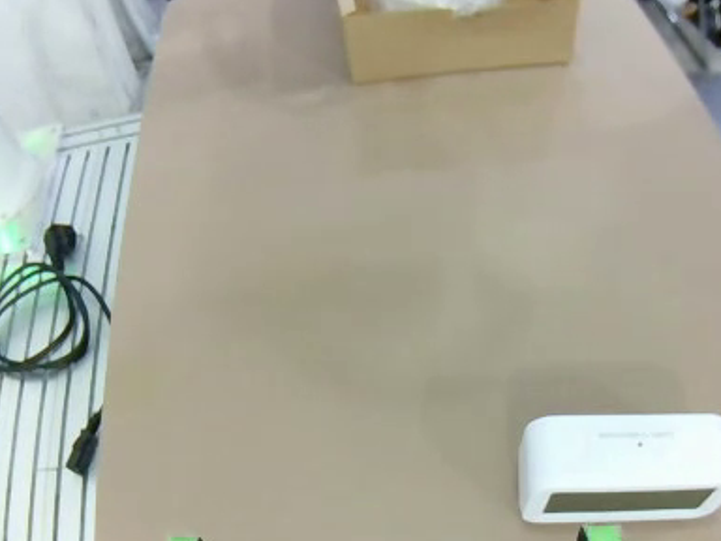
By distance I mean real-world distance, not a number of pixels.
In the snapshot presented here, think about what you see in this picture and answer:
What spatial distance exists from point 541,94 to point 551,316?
27.2 centimetres

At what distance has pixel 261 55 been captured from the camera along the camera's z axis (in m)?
0.758

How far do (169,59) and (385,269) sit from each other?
41.4 centimetres

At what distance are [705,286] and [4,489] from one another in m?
0.694

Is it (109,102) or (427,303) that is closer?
(427,303)

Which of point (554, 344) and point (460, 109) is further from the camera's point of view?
point (460, 109)

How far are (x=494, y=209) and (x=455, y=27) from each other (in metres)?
0.206

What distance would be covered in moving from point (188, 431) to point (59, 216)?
47.3cm

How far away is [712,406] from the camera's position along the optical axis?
0.461 m

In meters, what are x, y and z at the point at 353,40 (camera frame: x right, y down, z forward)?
(-0.008, -0.231, 0.663)

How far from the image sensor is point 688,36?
2277 mm

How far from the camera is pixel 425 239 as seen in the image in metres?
0.576

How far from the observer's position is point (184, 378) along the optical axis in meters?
0.516

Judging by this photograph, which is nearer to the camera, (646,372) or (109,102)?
(646,372)

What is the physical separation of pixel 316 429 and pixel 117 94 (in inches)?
70.68

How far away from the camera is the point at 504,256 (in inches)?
21.96

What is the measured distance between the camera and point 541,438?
0.392 meters

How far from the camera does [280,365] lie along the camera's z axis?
51.5 cm

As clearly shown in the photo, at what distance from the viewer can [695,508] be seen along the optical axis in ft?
1.281

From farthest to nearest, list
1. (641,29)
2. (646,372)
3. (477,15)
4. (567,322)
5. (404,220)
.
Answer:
1. (641,29)
2. (477,15)
3. (404,220)
4. (567,322)
5. (646,372)

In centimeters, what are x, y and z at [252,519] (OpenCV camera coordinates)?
(-7.5, 16.9, 44.5)

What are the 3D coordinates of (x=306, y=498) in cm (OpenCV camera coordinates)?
(-3.8, 15.6, 45.1)

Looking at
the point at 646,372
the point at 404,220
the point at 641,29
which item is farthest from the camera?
the point at 641,29
